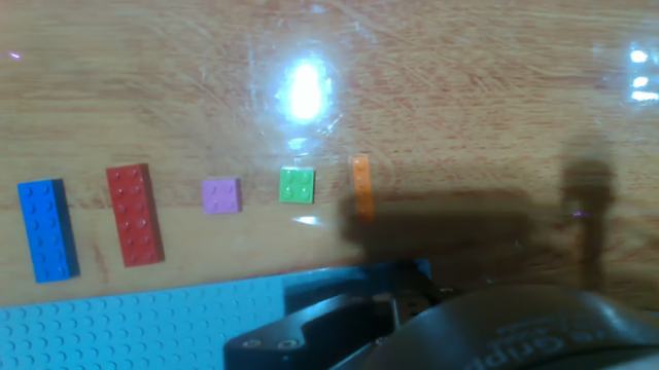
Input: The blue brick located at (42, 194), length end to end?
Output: Probably 48mm.
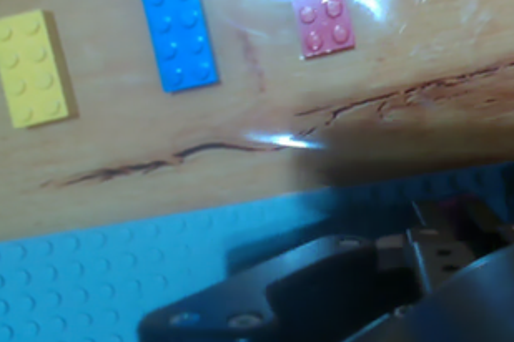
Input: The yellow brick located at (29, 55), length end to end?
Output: Probably 32mm.
